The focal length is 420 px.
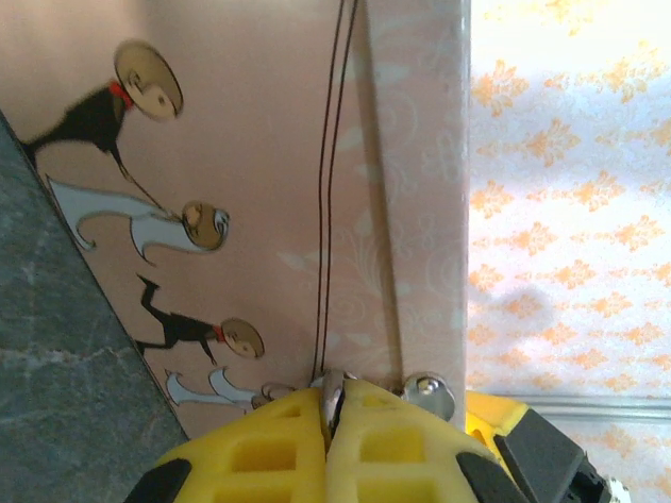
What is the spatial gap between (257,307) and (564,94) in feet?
1.471

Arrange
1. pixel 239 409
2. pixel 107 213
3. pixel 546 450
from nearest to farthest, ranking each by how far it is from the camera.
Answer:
pixel 107 213 < pixel 239 409 < pixel 546 450

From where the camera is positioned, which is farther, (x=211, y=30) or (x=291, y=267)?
(x=291, y=267)

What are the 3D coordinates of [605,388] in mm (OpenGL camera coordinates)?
(501, -254, -776)

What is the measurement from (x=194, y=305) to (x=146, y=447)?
48mm

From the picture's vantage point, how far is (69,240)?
92 mm

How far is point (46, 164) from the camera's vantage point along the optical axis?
81 millimetres

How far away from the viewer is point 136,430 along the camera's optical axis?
11.1 centimetres

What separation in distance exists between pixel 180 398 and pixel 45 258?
5.6 cm

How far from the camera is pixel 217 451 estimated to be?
2.53 inches

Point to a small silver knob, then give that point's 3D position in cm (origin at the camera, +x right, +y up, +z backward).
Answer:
(430, 391), at (2.2, -3.3, -9.7)

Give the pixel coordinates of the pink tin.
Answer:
[259, 155]

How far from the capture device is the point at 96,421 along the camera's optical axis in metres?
0.097

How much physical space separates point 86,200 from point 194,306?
0.107ft

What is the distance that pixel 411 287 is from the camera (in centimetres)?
8.3

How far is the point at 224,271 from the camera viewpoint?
3.57 inches

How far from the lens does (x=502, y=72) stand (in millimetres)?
417

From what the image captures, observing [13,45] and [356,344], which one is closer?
[13,45]

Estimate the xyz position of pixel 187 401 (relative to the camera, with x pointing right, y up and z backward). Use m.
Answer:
(-0.043, -0.044, -0.121)
